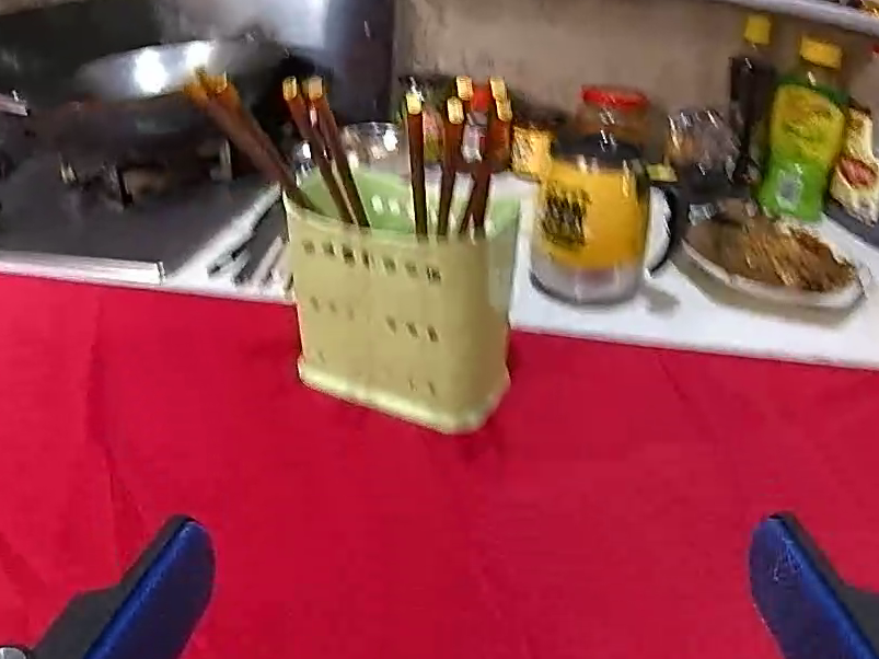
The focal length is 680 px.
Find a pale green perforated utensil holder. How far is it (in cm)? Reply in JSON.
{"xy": [405, 328], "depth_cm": 41.1}
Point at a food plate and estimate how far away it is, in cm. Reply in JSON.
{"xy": [795, 299], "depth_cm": 57.6}
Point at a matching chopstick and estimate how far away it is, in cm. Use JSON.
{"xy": [326, 126], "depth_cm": 31.8}
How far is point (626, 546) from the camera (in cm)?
35.4
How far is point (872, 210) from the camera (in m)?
0.755
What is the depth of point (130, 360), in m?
0.473
